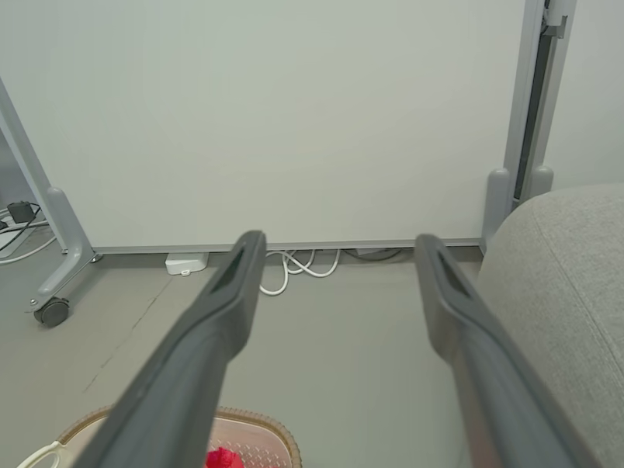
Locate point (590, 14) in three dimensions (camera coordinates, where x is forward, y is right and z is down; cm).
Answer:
(53.8, 43.4, -34.5)

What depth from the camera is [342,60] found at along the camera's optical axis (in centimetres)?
64.1

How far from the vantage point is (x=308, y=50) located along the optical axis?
641mm

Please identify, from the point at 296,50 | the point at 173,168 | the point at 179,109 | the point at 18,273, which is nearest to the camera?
the point at 296,50

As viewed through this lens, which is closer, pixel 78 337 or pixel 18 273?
pixel 78 337

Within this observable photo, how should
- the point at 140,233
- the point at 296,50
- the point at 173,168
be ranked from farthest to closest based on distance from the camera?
the point at 140,233 > the point at 173,168 > the point at 296,50

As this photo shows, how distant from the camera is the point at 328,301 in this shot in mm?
813

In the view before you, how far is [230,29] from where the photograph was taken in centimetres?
64.2

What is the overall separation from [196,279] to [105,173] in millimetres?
305

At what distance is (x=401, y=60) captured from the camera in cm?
62.4

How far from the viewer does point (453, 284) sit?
8.4 centimetres

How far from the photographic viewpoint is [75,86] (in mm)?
742

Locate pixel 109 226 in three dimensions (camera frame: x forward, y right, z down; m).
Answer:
(0.929, -0.475, -0.019)

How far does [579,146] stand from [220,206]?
725 mm

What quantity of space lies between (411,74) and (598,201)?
380 mm

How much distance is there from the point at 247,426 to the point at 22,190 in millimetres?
1741

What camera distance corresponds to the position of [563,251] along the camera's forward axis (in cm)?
33.3

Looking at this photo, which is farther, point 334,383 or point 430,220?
point 430,220

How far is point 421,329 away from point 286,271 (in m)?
0.339

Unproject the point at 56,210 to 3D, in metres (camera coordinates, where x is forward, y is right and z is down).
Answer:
(0.909, -0.587, -0.054)

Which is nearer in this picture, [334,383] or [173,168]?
[334,383]

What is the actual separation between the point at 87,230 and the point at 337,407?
2.382ft

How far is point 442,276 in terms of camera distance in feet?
0.280
